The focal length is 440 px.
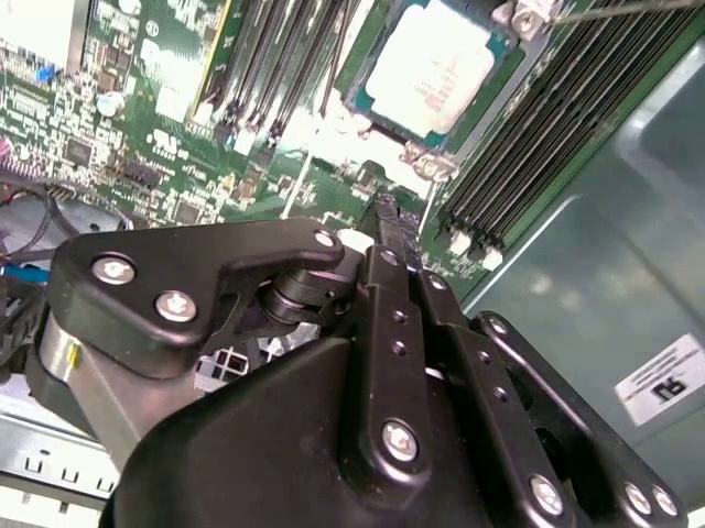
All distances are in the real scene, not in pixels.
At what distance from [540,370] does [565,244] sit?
0.116m

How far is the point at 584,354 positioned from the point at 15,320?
0.786ft

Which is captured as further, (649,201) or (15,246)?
(15,246)

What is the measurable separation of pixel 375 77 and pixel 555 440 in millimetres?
150

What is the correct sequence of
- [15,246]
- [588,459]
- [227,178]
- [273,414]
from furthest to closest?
[15,246], [227,178], [588,459], [273,414]

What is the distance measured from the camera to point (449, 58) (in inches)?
7.01

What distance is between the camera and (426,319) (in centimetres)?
10.9

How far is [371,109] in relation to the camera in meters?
0.192

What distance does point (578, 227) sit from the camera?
200 mm

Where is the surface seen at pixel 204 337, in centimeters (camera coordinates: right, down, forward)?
(-2.4, 1.2, 7.0)

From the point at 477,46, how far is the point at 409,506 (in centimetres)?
17.3

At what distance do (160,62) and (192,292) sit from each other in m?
0.158

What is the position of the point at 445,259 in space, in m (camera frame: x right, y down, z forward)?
(0.053, -0.002, 0.245)

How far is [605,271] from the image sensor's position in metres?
0.176

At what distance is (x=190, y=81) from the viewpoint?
0.194 metres

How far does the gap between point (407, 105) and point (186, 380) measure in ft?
0.508

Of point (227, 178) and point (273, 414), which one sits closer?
point (273, 414)

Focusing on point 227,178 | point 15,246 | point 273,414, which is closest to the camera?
point 273,414

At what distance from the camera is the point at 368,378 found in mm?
72

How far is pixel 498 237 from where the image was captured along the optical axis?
22.8 cm

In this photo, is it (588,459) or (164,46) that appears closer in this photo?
(588,459)

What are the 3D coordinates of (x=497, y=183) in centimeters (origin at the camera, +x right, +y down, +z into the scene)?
(7.2, -3.8, 21.3)

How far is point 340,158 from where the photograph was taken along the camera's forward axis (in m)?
0.213
